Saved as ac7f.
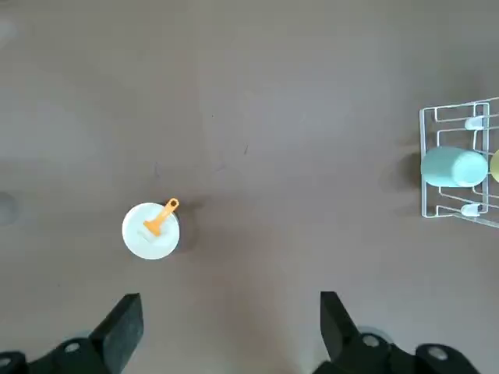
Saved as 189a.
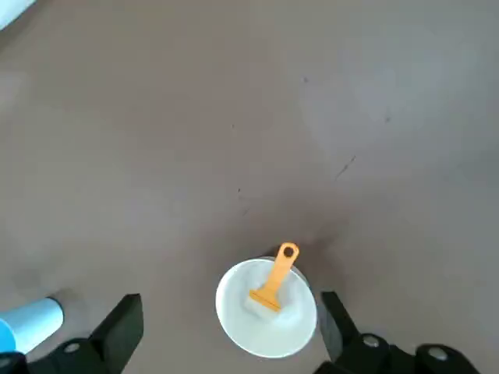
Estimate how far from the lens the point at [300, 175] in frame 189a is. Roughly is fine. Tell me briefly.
14 inches.
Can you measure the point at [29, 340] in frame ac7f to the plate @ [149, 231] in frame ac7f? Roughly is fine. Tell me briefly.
Just about 16 inches.
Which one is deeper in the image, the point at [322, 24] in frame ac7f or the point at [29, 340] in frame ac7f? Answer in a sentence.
The point at [29, 340] in frame ac7f is the more distant one.
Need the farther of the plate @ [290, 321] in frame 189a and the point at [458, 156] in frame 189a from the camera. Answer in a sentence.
My answer is the plate @ [290, 321] in frame 189a.
